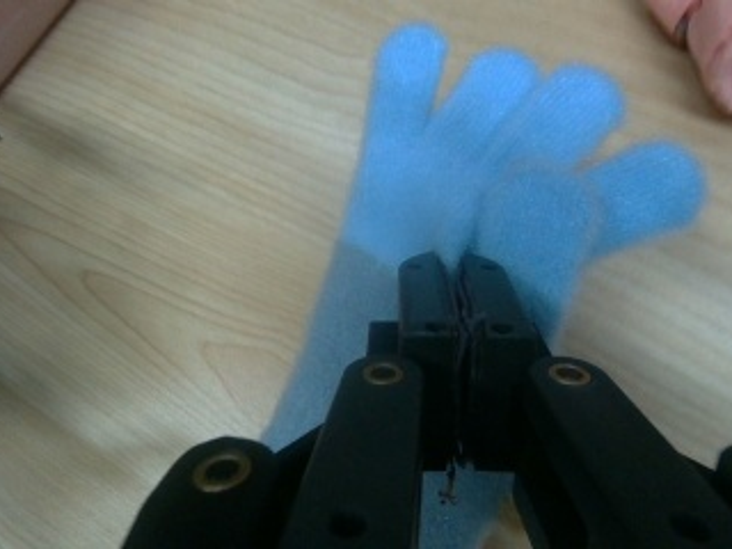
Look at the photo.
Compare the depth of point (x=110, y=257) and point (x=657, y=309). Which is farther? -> Point (x=110, y=257).
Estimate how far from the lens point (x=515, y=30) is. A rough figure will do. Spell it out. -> Twenty centimetres.
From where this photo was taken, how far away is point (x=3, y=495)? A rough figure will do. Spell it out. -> Seventeen centimetres.
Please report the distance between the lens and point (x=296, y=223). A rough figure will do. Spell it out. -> Nineteen centimetres.
